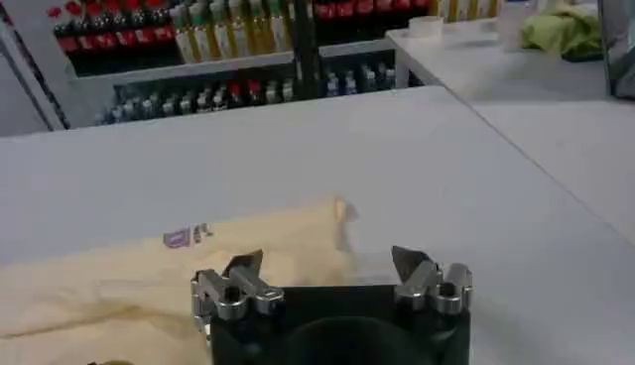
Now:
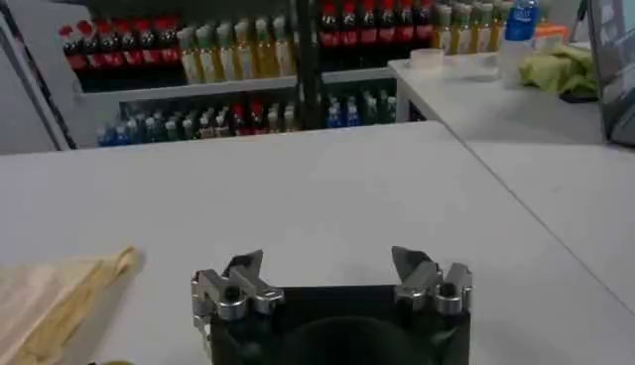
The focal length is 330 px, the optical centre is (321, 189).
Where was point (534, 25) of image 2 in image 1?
out of view
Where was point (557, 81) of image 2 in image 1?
[559, 42]
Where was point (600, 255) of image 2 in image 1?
[606, 202]
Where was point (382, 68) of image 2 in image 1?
[380, 40]
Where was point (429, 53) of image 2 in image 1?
[427, 20]
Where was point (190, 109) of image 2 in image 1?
[187, 90]
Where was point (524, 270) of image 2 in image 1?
[531, 218]
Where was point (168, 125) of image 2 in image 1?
[165, 107]
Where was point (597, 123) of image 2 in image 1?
[602, 80]
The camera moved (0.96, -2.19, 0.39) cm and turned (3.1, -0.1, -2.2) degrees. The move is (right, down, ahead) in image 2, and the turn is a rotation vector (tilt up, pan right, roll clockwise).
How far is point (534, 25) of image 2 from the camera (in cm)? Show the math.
Match in image 1: out of view, so can't triangulate
Estimated depth ~ 74.3 cm
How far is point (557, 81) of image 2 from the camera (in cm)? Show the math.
Match in image 1: (559, 42)
Lens distortion: small
Corrected for the turn = (559, 42) rotated by (-3.1, 0.1, 2.2) degrees = (560, 72)
Shift in y = 72 - 81 = -9 px, too small to triangulate
Estimated depth ~ 69.6 cm
